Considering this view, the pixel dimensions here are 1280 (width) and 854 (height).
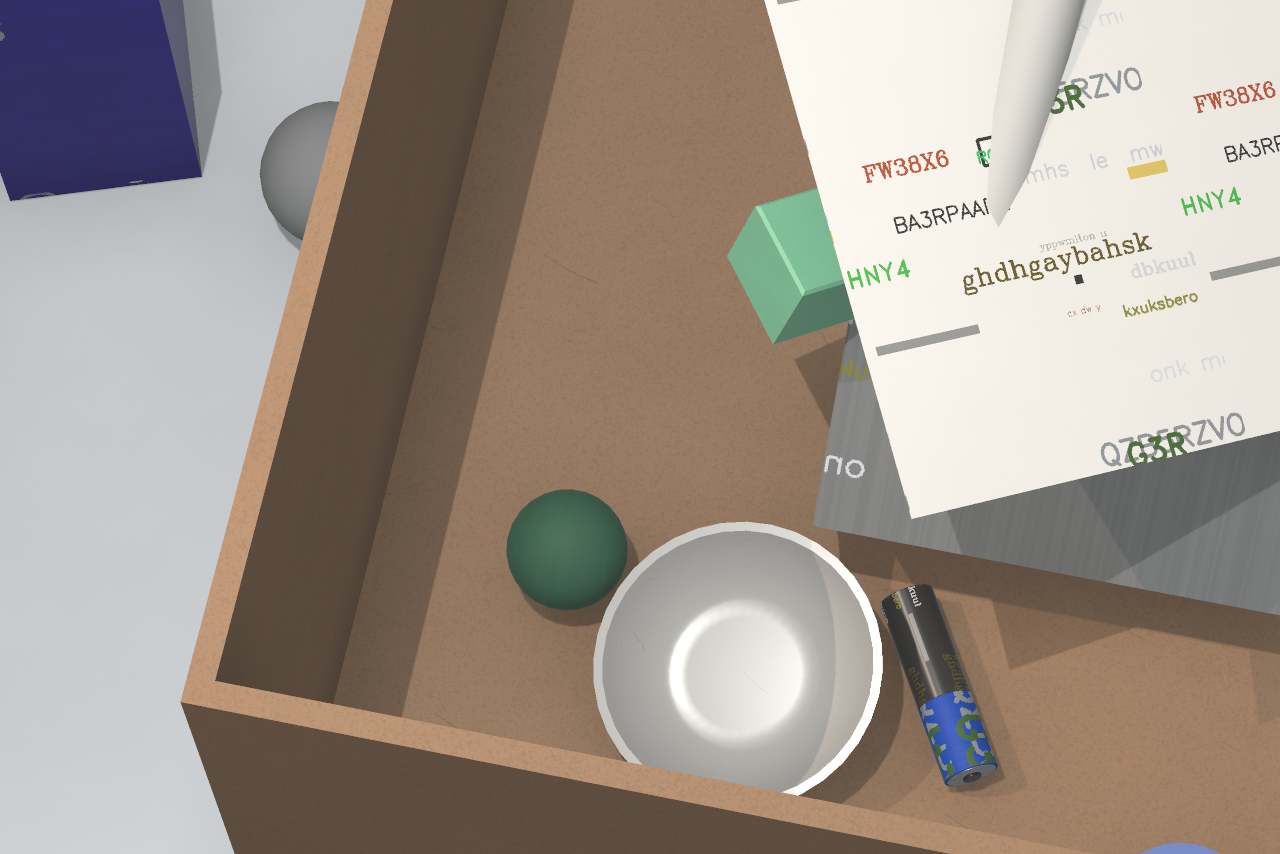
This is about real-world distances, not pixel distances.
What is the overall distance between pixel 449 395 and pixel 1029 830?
0.245 meters

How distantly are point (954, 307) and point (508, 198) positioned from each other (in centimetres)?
22.7

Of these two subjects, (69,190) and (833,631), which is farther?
(69,190)

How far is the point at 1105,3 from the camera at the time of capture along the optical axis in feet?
3.917

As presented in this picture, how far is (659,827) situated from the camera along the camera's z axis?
41.33 inches

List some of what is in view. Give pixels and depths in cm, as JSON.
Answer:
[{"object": "bowl", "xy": [739, 659], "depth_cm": 125.7}, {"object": "cube", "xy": [791, 267], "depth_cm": 117.1}]

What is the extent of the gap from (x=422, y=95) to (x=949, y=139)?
167mm

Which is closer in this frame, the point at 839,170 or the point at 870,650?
the point at 839,170

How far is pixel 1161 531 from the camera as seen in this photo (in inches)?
48.09

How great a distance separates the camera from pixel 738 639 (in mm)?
1259

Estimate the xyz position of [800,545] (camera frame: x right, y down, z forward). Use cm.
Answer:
(5.2, 3.9, 124.6)

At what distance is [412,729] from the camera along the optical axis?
1030 millimetres

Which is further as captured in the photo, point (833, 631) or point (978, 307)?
point (833, 631)

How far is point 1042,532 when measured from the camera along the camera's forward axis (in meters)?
1.227

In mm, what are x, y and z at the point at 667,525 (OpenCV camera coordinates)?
(9, 33, 1285)

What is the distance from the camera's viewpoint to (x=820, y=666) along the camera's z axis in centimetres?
125.2

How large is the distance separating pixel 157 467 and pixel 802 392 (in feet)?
0.723

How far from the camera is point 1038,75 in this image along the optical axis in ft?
3.863
